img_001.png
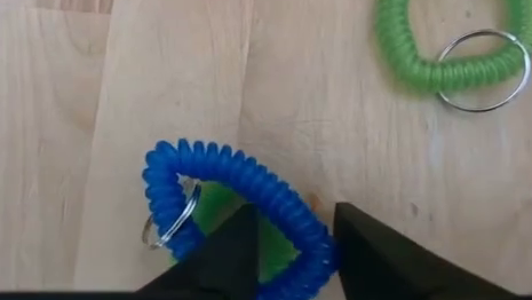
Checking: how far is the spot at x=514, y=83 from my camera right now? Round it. 11cm.
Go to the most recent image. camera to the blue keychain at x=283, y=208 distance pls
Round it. 9cm.
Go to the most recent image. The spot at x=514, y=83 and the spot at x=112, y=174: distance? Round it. 13cm.
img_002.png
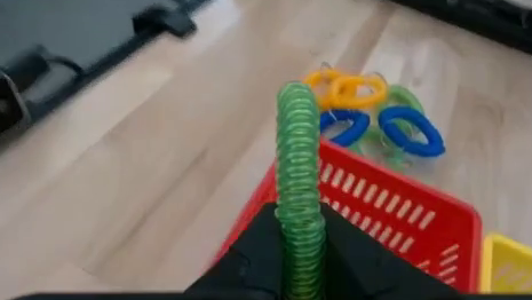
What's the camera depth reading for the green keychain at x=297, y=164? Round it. 8cm.
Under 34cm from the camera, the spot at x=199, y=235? Yep.
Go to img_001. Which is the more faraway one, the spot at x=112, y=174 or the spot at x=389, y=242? The spot at x=112, y=174.
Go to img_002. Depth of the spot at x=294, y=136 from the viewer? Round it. 8cm.
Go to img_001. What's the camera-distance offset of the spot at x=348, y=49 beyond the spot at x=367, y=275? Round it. 4cm.
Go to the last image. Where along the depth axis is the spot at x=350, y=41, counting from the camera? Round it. 40cm.
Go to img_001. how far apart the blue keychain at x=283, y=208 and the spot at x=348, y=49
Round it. 5cm.
